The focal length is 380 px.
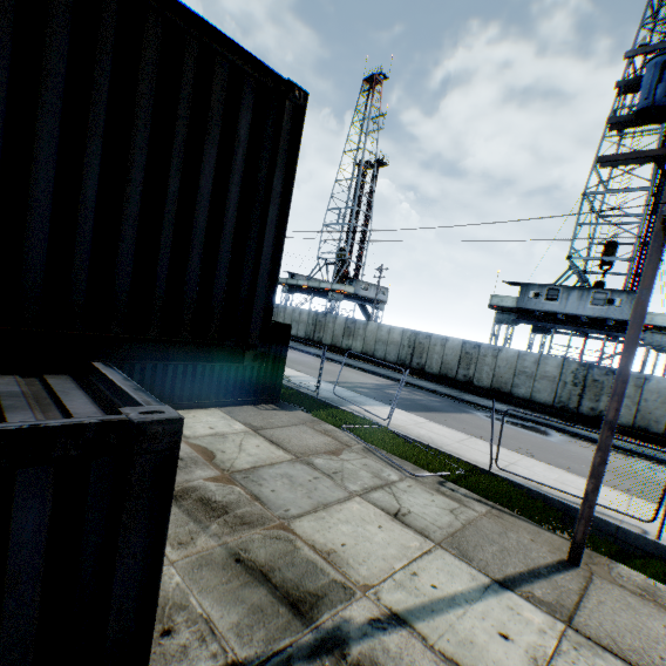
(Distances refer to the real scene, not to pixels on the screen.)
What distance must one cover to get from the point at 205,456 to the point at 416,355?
21837mm

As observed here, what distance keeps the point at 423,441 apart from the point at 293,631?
8991 mm

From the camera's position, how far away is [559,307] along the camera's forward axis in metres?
25.2

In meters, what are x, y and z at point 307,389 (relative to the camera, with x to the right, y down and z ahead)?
(-1.12, 2.56, 16.57)

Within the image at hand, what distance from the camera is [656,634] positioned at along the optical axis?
17.4 feet

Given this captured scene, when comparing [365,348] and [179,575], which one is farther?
[365,348]

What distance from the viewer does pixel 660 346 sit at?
74.2ft

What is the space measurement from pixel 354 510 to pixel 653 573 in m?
5.70

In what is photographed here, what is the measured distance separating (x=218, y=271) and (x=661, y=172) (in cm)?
746

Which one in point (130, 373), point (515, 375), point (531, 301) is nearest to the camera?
point (130, 373)

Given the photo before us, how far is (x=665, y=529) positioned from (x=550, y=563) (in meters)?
3.86

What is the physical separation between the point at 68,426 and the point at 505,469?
1142cm

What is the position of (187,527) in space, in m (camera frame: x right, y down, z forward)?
(-2.32, 3.10, 5.82)

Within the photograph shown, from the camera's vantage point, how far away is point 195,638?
13.0 feet

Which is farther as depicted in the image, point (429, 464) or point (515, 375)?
point (515, 375)

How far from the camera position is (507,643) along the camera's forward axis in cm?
467

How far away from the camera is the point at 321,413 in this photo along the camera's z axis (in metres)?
13.5

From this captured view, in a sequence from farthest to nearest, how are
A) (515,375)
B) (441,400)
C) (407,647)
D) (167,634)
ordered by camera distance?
(515,375) > (441,400) > (407,647) > (167,634)

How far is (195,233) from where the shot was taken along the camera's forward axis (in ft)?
11.7

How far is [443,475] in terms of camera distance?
9.75 metres

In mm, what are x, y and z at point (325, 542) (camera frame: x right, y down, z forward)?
(-125, 3478, 6075)

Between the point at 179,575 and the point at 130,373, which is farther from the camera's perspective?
the point at 130,373

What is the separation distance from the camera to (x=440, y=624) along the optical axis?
188 inches
